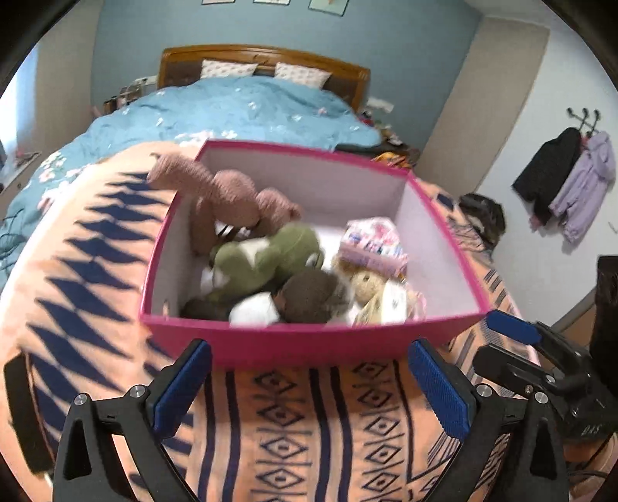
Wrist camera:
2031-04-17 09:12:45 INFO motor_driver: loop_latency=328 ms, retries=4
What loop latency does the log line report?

The log line reports a loop latency of 328 ms.

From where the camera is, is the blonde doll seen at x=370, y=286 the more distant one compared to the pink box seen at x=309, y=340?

Yes.

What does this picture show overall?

A bedroom seen from a gripper's camera, with an open pink box of plush toys on a patterned orange and navy cloth and a bed with blue bedding behind it.

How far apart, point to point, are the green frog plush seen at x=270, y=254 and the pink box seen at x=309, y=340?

100 mm.

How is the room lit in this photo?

Brightly, with light from the left

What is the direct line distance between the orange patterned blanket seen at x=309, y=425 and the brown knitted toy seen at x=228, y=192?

238 mm.

